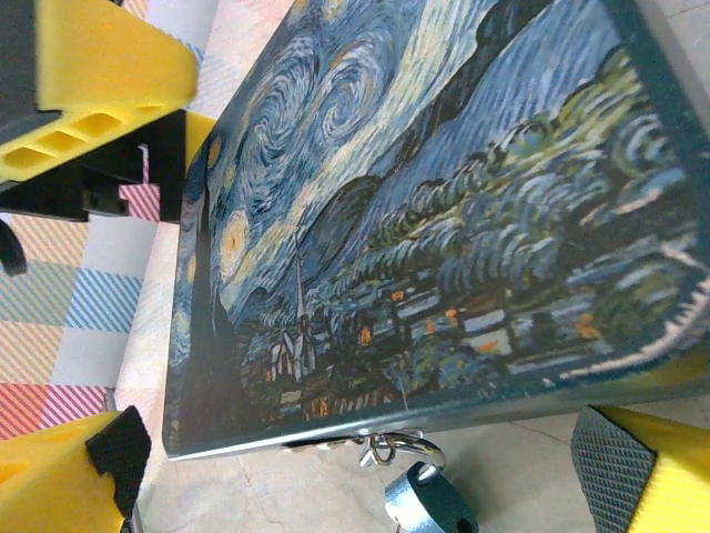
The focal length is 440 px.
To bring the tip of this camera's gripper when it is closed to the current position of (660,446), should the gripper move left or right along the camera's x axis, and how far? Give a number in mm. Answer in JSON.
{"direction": "right", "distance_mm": 49}

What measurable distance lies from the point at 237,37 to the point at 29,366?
51.5 cm

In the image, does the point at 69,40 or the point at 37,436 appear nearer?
the point at 37,436

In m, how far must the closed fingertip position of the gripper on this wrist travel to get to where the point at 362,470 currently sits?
0.10

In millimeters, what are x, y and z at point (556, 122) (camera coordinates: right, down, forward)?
(26, -18, 55)

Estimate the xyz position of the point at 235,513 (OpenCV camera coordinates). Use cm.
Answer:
(-6.8, 14.6, 25.7)

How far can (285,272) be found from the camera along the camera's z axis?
10.6 centimetres

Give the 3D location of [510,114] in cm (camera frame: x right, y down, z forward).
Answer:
(2.3, -2.1, 6.1)

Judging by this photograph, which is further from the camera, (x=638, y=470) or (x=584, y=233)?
(x=638, y=470)

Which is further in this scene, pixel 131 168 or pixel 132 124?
pixel 131 168

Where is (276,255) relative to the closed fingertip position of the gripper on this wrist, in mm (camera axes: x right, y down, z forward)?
(-20, -38, 19)

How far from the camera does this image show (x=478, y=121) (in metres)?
0.07

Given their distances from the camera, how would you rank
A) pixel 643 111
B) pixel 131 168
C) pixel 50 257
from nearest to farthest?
pixel 643 111, pixel 131 168, pixel 50 257

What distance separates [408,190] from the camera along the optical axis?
7.5 cm

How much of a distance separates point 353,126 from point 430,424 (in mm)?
62

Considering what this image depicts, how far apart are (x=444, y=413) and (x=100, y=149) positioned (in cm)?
20.3

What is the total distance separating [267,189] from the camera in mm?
124

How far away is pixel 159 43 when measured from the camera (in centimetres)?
11.7

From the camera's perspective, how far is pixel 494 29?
66mm

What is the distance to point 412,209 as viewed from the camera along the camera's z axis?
0.242 feet

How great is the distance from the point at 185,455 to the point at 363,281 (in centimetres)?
9.5

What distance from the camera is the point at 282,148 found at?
0.400 feet

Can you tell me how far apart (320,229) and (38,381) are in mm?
681

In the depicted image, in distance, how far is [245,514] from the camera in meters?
0.25

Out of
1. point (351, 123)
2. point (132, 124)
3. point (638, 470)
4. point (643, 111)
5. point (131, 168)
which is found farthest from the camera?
point (131, 168)

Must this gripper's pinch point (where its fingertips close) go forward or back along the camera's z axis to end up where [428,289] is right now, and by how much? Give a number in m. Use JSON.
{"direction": "back", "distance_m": 0.026}

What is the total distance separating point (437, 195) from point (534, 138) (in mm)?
17
